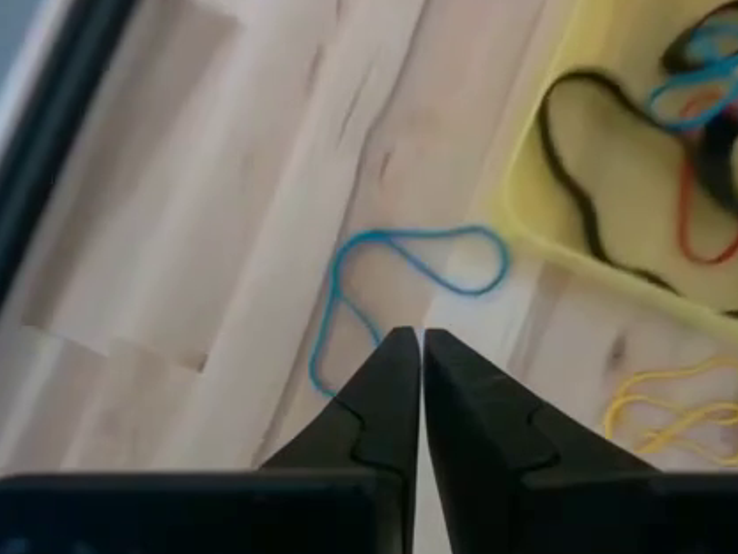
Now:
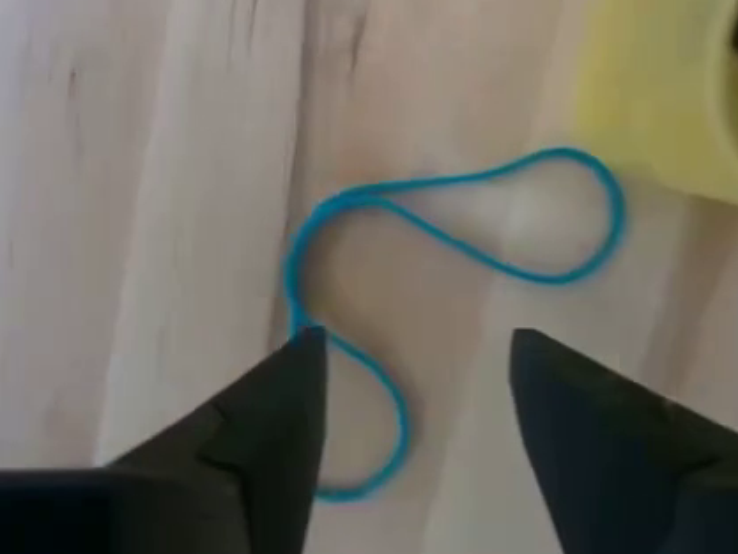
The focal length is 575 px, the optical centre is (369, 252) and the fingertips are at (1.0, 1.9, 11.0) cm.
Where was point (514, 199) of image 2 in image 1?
[452, 249]
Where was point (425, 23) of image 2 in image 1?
[419, 159]
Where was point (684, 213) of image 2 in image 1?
[540, 269]
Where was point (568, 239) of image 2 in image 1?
[478, 274]
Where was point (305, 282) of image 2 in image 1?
[341, 275]
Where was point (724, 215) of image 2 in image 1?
[562, 273]
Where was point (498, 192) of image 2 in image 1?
[444, 244]
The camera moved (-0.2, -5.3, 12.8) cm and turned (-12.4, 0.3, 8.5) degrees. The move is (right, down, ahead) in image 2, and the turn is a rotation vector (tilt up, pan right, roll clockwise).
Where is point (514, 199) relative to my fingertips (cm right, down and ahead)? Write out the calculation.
In image 1: (452, 249)
Lens distortion: small
Corrected for the turn = (452, 249) rotated by (12.4, -0.3, -8.5) degrees = (440, 110)
Shift in y = 110 − 199 = -89 px
Pixels from centre = 110 − 252 = -142 px
Depth = (focal length × move down − pixels from centre × move ahead) / shift = (575 × (-5.3) − (-142) × 12.8) / (-89) = (-3047.5 − (-1817.6)) / (-89) = -1229.9 / (-89) = 13.8 cm
Right of the camera = (x − centre x) × depth / focal length = (514 − 369) × 13.8 / 575 = 3.5 cm
Down from the camera = (y − centre y) × depth / focal length = (199 − 252) × 13.8 / 575 = -1.3 cm
From the fingertips = (right, down, depth) − fingertips = (3.5, -1.3, 13.8) − (1.0, 1.9, 11.0) = (2.5, -3.2, 2.8) cm
Between the fingers? no
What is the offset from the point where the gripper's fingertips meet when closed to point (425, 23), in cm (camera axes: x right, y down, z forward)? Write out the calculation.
In image 1: (419, 159)
Lens distortion: small
Corrected for the turn = (419, 159) rotated by (12.4, -0.3, -8.5) degrees = (394, 18)
Shift in x = 394 − 425 = -31 px
Pixels from centre = 394 − 369 = 25 px
Depth = (focal length × move right − pixels from centre × move ahead) / shift = (575 × (-0.2) − 25 × 12.8) / (-31) = (-115 − 320) / (-31) = -435 / (-31) = 14.0 cm
Right of the camera = (x − centre x) × depth / focal length = (425 − 369) × 14.0 / 575 = 1.4 cm
Down from the camera = (y − centre y) × depth / focal length = (23 − 252) × 14.0 / 575 = -5.6 cm
From the fingertips = (right, down, depth) − fingertips = (1.4, -5.6, 14.0) − (1.0, 1.9, 11.0) = (0.4, -7.5, 3.0) cm
Between the fingers? no
